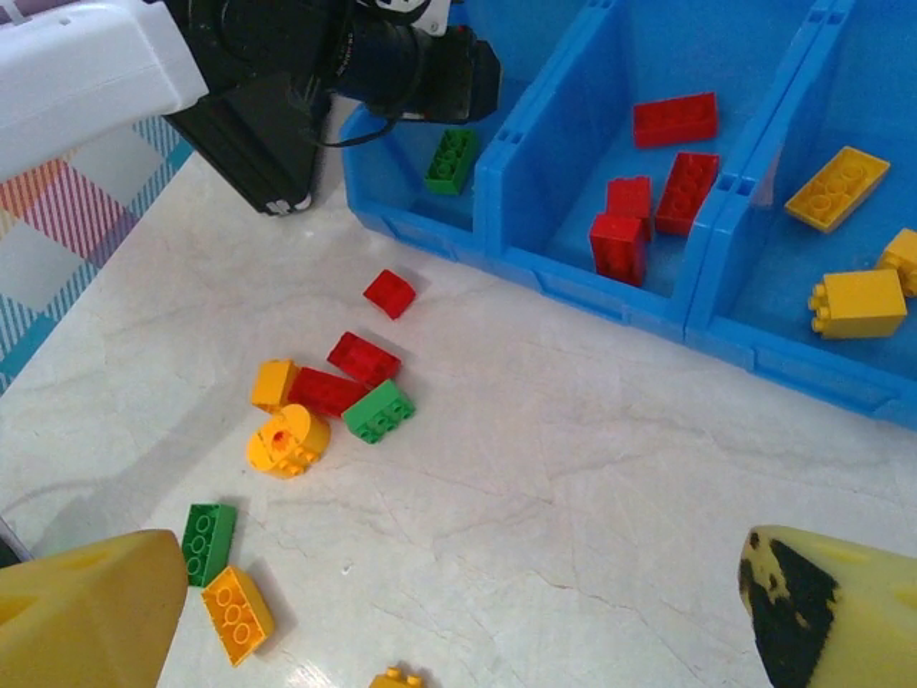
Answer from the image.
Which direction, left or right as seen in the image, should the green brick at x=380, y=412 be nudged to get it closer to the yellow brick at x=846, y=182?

right

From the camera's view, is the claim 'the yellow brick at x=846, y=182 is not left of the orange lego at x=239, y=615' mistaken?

no

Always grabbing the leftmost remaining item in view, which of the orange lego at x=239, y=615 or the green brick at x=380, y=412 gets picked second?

the green brick

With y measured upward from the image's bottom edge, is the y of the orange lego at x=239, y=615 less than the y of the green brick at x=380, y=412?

yes

